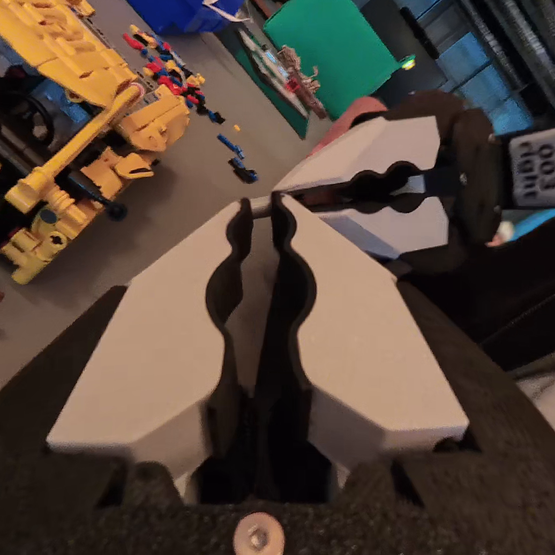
depth check: the surface at (35, 158) beyond the surface at (469, 433)? (Y/N)
=> Y
Tell me how far into the scene the surface at (150, 513) sits, measured from the camera. I need it in m. No need to be exact.
=> roughly 0.05 metres
Range to the surface at (101, 272)? I need it in m. No need to be exact.
=> roughly 0.21 metres
Compared with the surface at (34, 486), is the surface at (233, 440) closer to the camera? (Y/N)
=> N
Q: distance between the surface at (35, 158) and the surface at (101, 272)? I need it in m. No need to be exact.
=> roughly 0.07 metres
What distance is the surface at (192, 354) from the camera at? I need it in m. No need to be exact.
=> roughly 0.08 metres
How far do you reckon the surface at (150, 513) is from the surface at (233, 440)? I need it in m. No need to be exact.
=> roughly 0.17 metres
